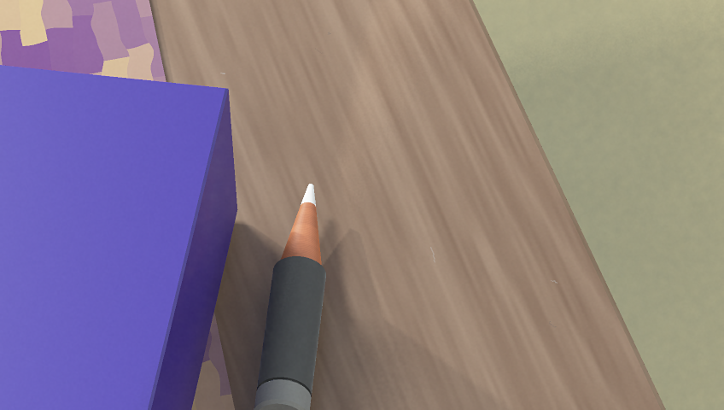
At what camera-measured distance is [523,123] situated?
1.004 m

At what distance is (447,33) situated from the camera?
3.380 feet

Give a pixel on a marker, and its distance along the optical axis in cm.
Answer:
[293,318], 93.3 cm

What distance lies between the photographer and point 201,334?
3.063ft

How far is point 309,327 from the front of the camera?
3.064 feet

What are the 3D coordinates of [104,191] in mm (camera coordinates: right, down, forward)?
(-76, -4, 908)

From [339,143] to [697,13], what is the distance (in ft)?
4.441

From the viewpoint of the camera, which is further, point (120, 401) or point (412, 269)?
point (412, 269)

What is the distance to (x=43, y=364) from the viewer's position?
0.867 meters

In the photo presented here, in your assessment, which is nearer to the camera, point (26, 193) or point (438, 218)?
point (26, 193)

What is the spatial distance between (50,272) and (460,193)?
0.517 ft

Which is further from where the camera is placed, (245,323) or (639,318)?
(639,318)

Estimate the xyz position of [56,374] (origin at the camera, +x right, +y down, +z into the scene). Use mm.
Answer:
(-86, 48, 865)

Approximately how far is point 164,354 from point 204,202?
0.200 feet

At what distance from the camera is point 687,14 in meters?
2.321

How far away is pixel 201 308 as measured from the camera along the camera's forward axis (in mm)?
927

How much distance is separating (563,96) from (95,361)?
4.679 feet

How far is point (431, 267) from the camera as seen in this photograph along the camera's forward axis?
38.04 inches
